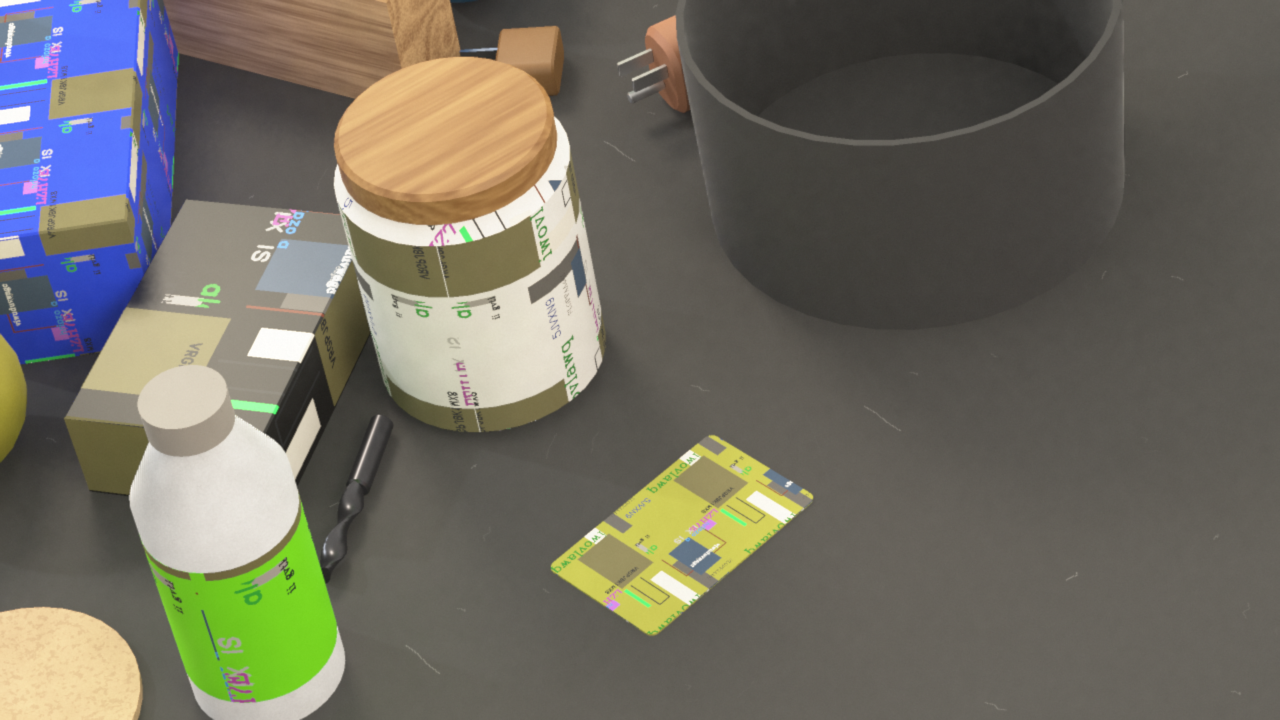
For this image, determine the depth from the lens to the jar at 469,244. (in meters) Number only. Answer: 1.22
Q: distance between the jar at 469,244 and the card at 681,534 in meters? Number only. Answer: 0.13
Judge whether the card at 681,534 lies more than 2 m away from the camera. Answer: no
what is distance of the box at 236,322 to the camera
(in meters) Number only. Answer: 1.29
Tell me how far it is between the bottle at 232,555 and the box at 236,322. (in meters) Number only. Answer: 0.18
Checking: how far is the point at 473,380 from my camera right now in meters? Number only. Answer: 1.26
